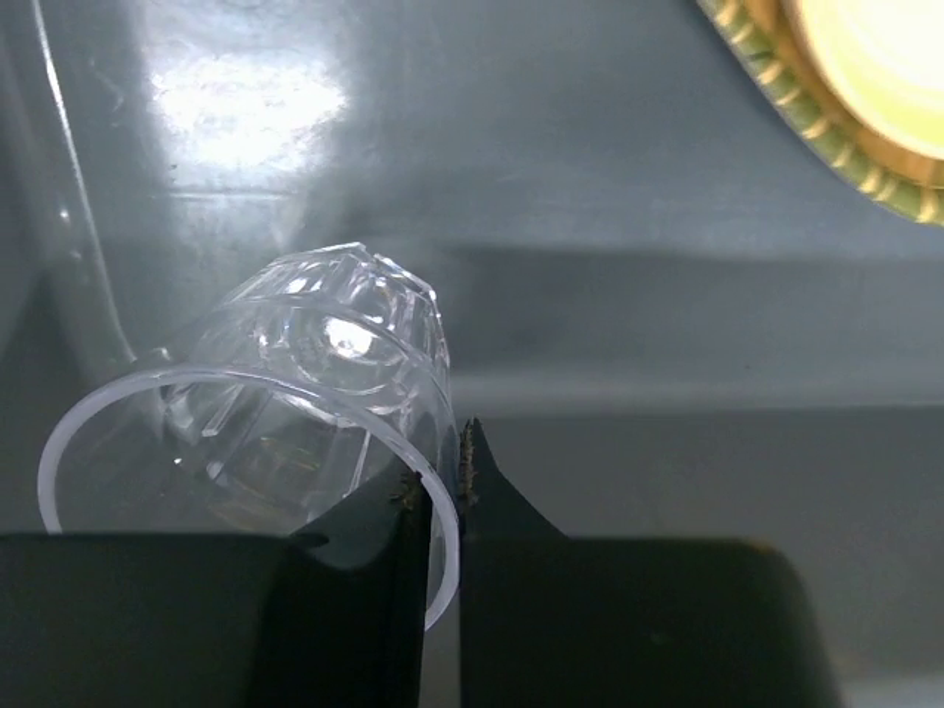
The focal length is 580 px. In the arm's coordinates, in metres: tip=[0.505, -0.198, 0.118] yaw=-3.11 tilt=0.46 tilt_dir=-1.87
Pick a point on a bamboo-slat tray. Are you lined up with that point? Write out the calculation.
Bamboo-slat tray: at (900, 177)
Spot straight below the gripper: (423, 309)
Error right in the image ≈ 0.159 m
Error up in the image ≈ 0.052 m
Image right, in the arm's axes = (cos(yaw), sin(yaw)) = (cos(-3.11), sin(-3.11)) = (-1.000, -0.032)
Image up, in the arm's axes = (-sin(yaw), cos(yaw)) = (0.032, -1.000)
Move = error right × image right + error up × image up = 0.159 × (-1.000, -0.032) + 0.052 × (0.032, -1.000) = (-0.157, -0.057) m
Target = tip + move = (0.505, -0.198) + (-0.157, -0.057) = (0.348, -0.255) m
Distance to move = √((-0.157)² + (-0.057)²) = 0.167 m
Lined up (within 0.02 m)? 0.167 ≥ 0.02, so no
